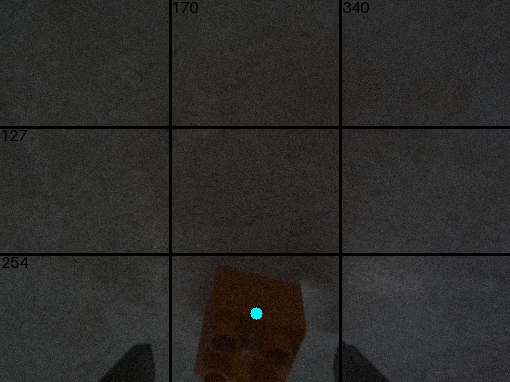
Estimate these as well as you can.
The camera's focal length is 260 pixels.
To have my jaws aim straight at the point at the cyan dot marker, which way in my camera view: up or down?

Up.

